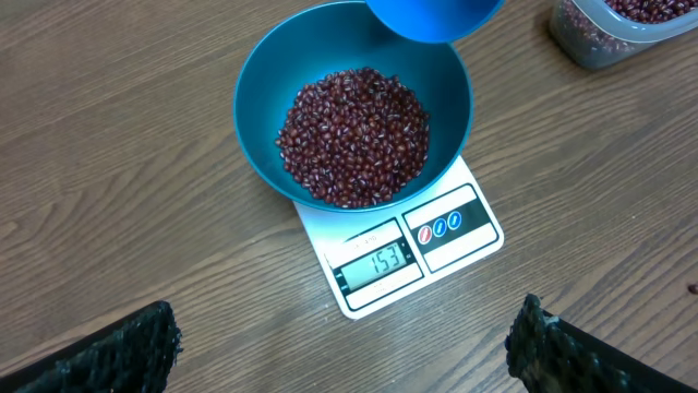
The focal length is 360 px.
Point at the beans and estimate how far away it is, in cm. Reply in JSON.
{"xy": [354, 137], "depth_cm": 29.4}
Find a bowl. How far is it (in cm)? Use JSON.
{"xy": [262, 98], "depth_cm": 28.1}
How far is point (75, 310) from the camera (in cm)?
30.9
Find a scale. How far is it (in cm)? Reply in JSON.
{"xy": [442, 235], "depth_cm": 30.2}
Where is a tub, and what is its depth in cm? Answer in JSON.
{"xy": [616, 31], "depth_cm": 29.9}
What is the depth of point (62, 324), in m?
0.306
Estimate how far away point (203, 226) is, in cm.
32.8
